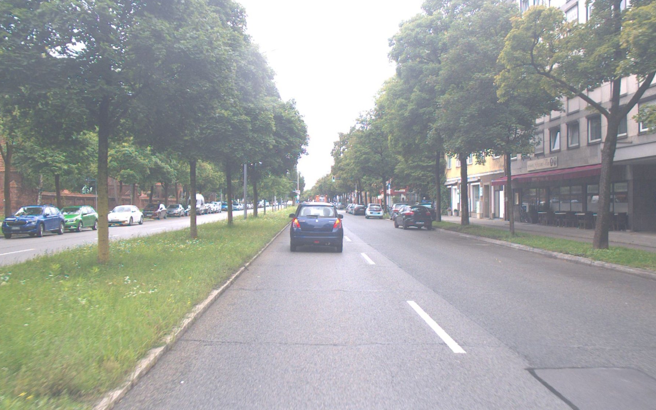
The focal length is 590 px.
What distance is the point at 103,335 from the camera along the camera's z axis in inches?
222

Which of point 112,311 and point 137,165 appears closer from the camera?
point 112,311

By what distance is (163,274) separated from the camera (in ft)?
33.0

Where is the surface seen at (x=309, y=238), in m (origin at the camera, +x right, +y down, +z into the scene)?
(-0.55, 0.96, 17.51)

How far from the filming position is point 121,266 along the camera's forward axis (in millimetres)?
11188

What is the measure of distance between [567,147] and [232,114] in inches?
871

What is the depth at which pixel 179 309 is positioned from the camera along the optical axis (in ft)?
24.2

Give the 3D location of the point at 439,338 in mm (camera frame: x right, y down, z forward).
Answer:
(1296, 1479, 6847)

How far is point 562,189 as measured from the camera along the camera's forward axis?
34.3m

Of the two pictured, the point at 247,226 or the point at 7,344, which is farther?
the point at 247,226

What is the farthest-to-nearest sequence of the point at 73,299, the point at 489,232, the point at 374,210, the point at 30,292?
the point at 374,210, the point at 489,232, the point at 30,292, the point at 73,299

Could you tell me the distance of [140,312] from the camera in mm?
7003

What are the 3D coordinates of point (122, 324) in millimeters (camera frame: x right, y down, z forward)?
(-2109, 1168, 6083)

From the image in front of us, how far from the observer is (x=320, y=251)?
60.0ft

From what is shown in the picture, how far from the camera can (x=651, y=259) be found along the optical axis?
1461 centimetres

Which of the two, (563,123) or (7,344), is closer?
(7,344)

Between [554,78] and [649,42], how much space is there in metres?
7.70

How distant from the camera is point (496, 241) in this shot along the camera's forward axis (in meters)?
24.1

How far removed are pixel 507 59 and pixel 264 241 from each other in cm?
954

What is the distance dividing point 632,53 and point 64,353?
36.9ft

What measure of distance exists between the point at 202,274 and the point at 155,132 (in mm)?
5243

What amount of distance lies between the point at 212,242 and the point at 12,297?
10.4m

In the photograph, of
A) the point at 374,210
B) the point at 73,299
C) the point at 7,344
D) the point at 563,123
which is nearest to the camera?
the point at 7,344
